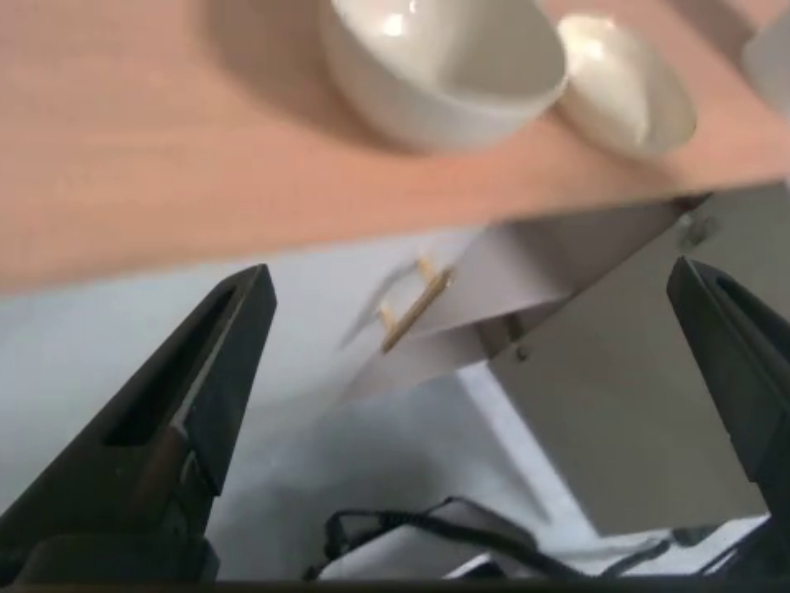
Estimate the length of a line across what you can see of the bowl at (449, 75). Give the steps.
True size ~ 12.9 cm
Endpoints: (333, 75), (565, 75)
Apparent size = 565 - 333 = 232 px
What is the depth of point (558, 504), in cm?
113.7
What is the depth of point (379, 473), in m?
1.00
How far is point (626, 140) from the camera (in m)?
0.39
